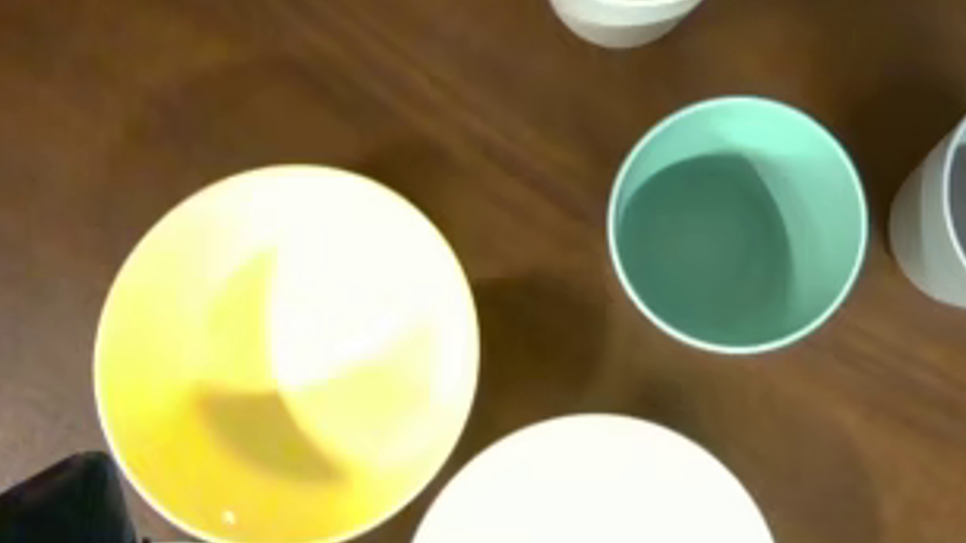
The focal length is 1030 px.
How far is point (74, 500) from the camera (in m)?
0.085
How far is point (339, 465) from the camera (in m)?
0.358
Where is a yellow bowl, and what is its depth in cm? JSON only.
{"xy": [285, 358], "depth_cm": 36.7}
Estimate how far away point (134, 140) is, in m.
0.381
